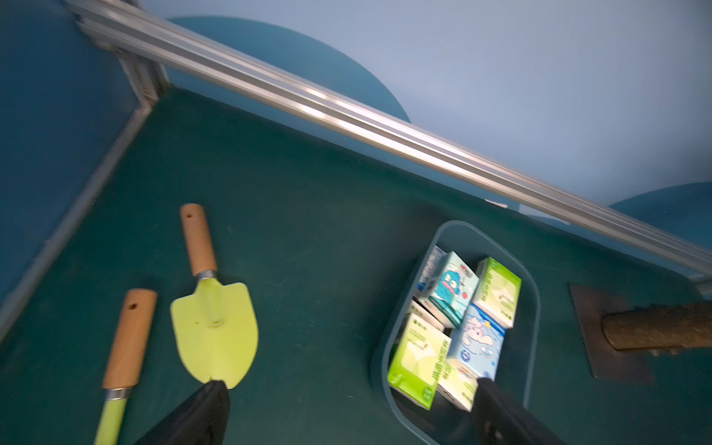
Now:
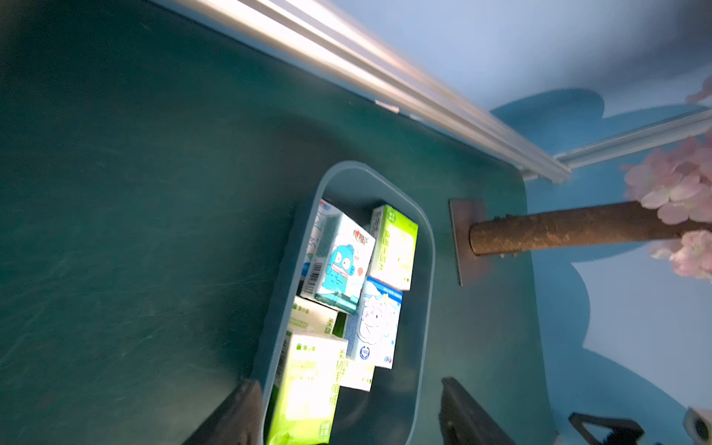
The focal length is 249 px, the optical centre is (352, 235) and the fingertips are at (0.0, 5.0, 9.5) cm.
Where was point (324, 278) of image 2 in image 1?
[436, 288]
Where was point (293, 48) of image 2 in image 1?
[414, 156]
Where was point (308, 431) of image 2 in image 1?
[416, 386]
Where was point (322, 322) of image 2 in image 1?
[432, 319]
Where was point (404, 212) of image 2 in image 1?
[507, 266]
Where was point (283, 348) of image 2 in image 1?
[403, 321]
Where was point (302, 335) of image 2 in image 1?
[418, 316]
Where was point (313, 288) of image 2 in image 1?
[428, 293]
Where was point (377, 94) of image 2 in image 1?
[484, 190]
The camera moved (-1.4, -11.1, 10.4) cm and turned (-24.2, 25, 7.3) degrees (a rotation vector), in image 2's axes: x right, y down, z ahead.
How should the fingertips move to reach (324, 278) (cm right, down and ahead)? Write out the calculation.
Match in image 1: (436, 288)
Lens distortion: small
With the camera's turn undone = (436, 288) rotated by (24.2, -25, -7.3) degrees = (322, 176)
Shift in y = 176 - 278 = -102 px
Pixels from centre = 176 - 235 = -59 px
Depth = (focal length * move down - pixels from centre * move ahead) / shift = (249 * (-11.1) - (-59) * 10.4) / (-102) = (-2763.9 - (-613.6)) / (-102) = -2150.3 / (-102) = 21.1 cm
Right of the camera ≈ -2.4 cm
Down from the camera ≈ 3.4 cm
Offset = (right, down, depth) - fingertips = (-2.4, 3.4, 21.1) - (0.0, 5.0, 9.5) = (-2.4, -1.6, 11.6) cm
If I closed now, would that point be between the fingertips? no
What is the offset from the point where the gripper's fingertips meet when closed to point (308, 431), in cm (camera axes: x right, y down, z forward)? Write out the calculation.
Match in image 1: (416, 386)
Lens distortion: small
With the camera's turn undone = (416, 386) rotated by (24.2, -25, -7.3) degrees = (313, 262)
Shift in y = 262 - 431 = -169 px
Pixels from centre = 262 - 235 = 27 px
Depth = (focal length * move down - pixels from centre * move ahead) / shift = (249 * (-11.1) - 27 * 10.4) / (-169) = (-2763.9 - 280.8) / (-169) = -3044.7 / (-169) = 18.0 cm
Right of the camera ≈ -3.2 cm
Down from the camera ≈ 13.2 cm
Offset = (right, down, depth) - fingertips = (-3.2, 13.2, 18.0) - (0.0, 5.0, 9.5) = (-3.2, 8.2, 8.5) cm
If I closed now, would that point be between the fingertips? no
